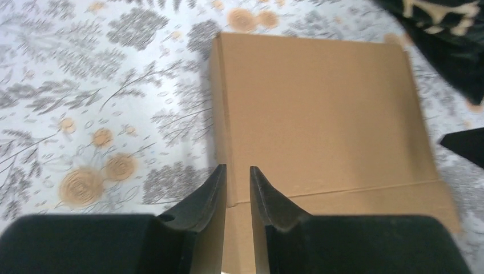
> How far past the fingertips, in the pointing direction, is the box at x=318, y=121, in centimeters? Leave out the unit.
10.4
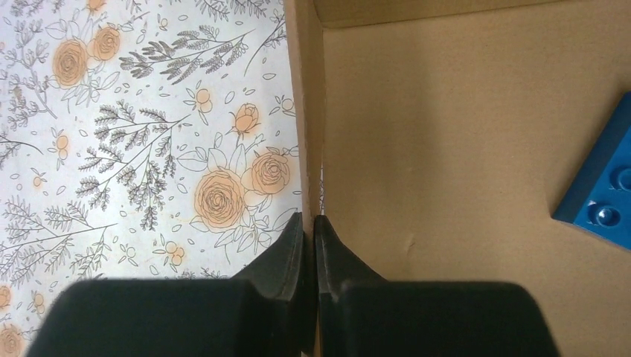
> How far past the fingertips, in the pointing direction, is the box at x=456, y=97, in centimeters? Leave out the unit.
4.8
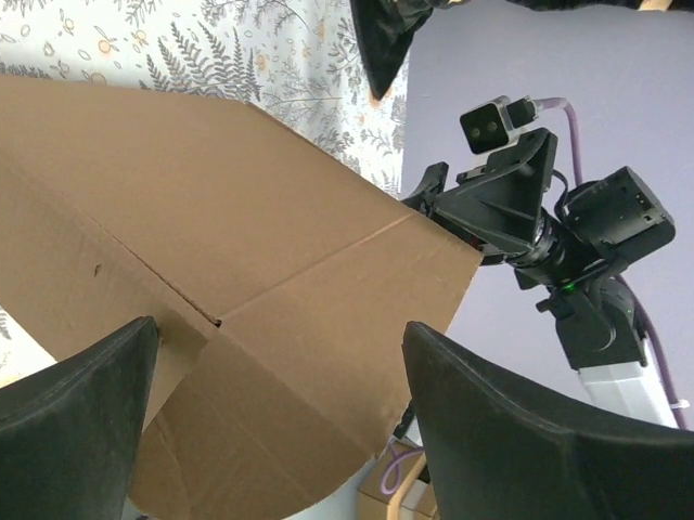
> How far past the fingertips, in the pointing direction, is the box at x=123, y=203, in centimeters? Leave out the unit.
4.7
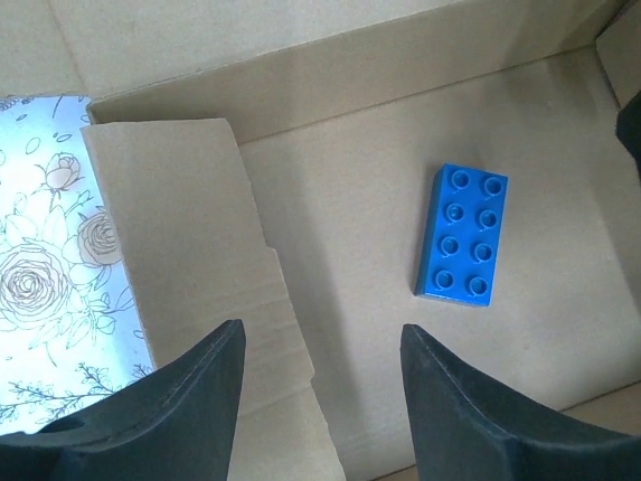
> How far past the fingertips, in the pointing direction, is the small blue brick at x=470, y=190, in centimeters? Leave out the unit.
9.8
